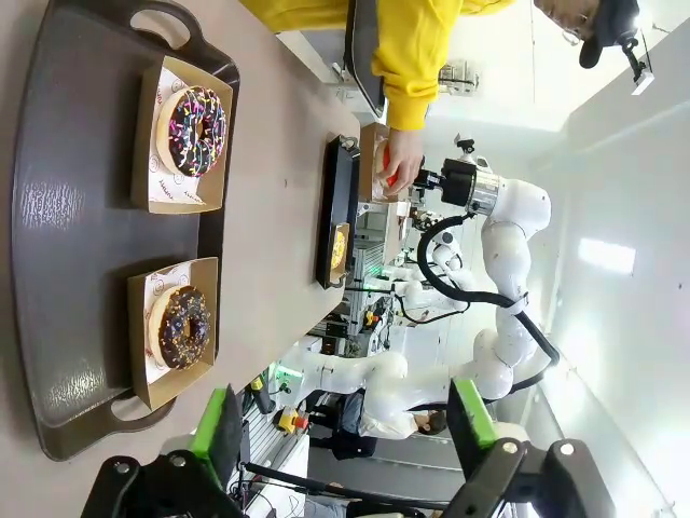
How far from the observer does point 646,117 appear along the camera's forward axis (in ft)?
7.064

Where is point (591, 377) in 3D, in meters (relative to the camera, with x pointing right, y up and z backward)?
(2.209, -1.008, -2.890)

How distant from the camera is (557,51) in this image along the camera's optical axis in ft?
12.683

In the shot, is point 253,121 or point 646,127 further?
point 646,127

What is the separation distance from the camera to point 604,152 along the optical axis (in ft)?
9.674

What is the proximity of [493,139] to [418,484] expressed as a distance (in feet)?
12.955

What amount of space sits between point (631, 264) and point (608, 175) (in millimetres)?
912

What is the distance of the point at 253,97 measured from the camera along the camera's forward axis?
0.537m

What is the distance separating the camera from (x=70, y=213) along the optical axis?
0.264 metres

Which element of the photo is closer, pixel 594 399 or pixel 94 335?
pixel 94 335

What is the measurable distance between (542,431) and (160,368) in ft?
14.232

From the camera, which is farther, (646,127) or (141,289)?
(646,127)

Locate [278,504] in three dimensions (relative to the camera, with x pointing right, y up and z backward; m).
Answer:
(-0.215, -0.796, -1.112)

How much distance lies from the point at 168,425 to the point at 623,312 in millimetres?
3201

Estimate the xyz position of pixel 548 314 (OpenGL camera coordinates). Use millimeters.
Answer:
(2440, -602, -4194)

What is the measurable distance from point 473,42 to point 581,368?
4.030 meters

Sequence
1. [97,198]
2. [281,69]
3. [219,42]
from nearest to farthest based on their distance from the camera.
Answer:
[97,198] → [219,42] → [281,69]

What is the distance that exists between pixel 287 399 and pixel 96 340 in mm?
936

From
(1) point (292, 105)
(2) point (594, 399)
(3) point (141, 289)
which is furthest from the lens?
(2) point (594, 399)

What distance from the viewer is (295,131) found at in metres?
0.707

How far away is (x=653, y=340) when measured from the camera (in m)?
2.027

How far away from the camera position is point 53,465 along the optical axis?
245 mm

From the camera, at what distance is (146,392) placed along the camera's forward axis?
338 mm
